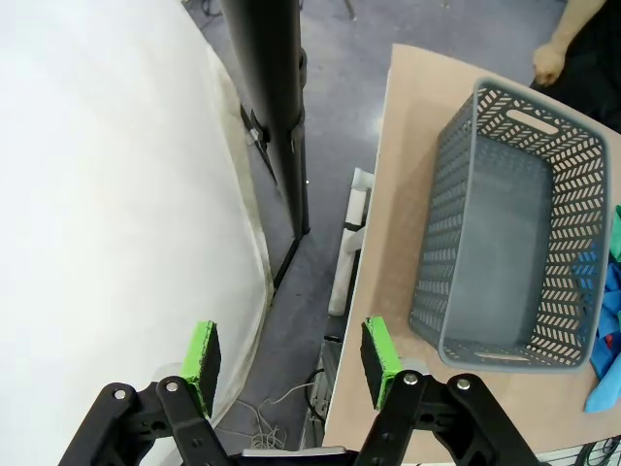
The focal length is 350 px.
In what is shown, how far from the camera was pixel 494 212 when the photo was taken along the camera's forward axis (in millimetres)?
439

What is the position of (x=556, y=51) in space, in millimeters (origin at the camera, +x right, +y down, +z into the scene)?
(569, -422, 593)

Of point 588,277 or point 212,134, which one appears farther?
point 212,134

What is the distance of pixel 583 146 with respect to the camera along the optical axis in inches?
14.43

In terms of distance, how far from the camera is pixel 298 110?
7.03 inches

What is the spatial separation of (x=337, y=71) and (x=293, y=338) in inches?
42.65

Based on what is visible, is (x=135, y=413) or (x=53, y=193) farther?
(x=53, y=193)

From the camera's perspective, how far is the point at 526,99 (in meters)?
0.333

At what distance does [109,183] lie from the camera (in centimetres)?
39.1

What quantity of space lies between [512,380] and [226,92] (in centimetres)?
132.6

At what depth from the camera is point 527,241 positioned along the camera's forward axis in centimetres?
43.9

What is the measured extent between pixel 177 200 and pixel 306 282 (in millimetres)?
755

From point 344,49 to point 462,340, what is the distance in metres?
1.339

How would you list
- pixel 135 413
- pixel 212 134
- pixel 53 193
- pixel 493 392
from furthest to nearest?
1. pixel 212 134
2. pixel 493 392
3. pixel 53 193
4. pixel 135 413

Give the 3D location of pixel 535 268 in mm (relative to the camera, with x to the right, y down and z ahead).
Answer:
(324, 49, 437)

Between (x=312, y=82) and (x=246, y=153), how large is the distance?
1.344 feet

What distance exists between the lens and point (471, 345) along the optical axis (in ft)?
1.293

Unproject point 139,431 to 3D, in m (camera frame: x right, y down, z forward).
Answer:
(-0.053, 0.061, 0.088)

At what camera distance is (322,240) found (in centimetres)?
130.6

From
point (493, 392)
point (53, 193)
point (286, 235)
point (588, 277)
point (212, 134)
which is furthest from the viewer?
point (286, 235)

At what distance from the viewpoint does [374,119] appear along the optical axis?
4.435ft

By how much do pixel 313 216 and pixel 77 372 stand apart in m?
1.099

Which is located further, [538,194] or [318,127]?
[318,127]
